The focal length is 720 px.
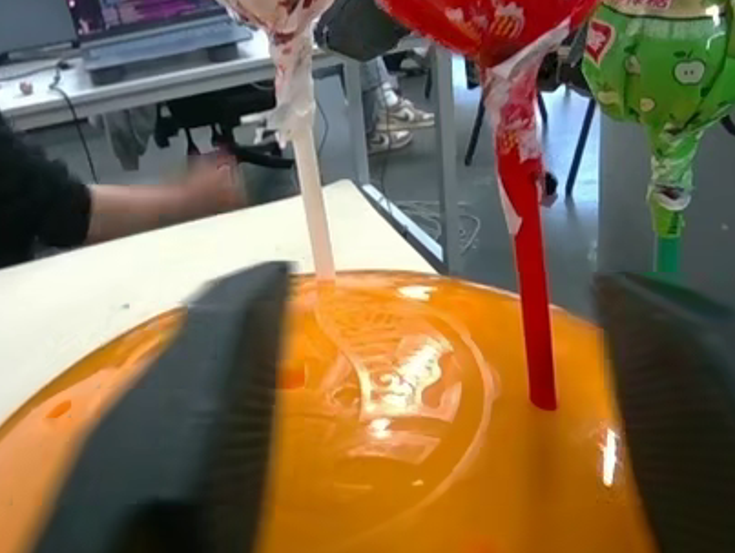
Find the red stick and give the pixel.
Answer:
[529,289]

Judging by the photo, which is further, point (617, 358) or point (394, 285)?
point (394, 285)

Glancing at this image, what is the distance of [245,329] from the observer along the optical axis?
0.269 feet

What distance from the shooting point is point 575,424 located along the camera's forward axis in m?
0.121

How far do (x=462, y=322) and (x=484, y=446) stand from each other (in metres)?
0.035

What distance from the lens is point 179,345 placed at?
79mm

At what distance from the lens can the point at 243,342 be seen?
8.0 centimetres

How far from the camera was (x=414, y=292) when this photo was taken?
6.30 inches

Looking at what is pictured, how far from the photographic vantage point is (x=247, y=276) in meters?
0.100

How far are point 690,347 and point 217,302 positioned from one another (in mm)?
54

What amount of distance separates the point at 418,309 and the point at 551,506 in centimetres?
5.6

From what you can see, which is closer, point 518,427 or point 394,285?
point 518,427

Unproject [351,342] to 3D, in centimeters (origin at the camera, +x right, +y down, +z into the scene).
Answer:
(-0.3, 1.3, 14.2)

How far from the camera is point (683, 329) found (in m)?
0.079

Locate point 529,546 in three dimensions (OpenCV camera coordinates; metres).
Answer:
(0.023, 0.038, 0.102)

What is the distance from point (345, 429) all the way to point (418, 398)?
0.014m

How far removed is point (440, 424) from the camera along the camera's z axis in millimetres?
121
